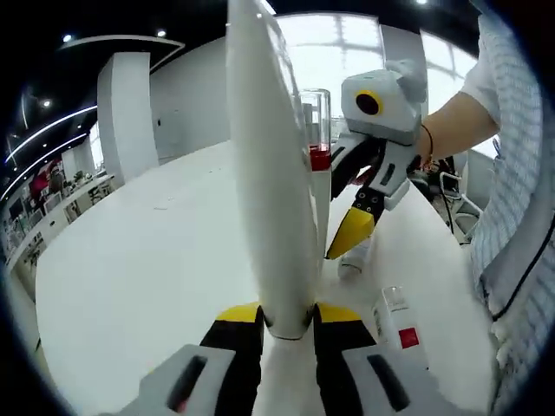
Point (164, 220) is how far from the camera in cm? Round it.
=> About 31 cm.
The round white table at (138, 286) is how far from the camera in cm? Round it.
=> About 17 cm.
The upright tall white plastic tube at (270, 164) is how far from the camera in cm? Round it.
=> About 5 cm.
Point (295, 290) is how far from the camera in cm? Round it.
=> About 8 cm.
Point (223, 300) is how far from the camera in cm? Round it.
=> About 16 cm.
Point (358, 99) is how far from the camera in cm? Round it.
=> About 13 cm.
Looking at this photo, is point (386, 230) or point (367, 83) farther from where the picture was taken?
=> Point (386, 230).
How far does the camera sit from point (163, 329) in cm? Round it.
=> About 12 cm.
